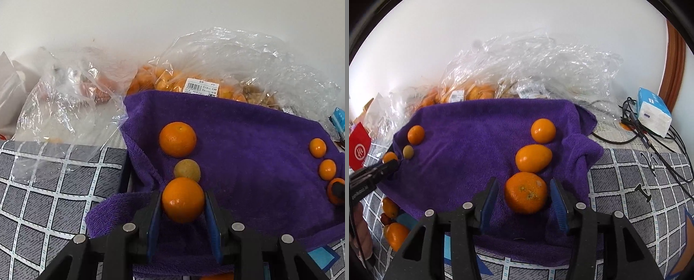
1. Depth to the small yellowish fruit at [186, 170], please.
about 14.5 cm
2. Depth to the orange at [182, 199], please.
about 9.7 cm
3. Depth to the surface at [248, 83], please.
about 29.9 cm
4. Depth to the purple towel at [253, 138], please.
about 21.9 cm
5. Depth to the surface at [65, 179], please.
about 14.5 cm
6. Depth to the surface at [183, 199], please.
about 9.7 cm
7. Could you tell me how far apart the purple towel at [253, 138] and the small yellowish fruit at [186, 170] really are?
about 13.1 cm
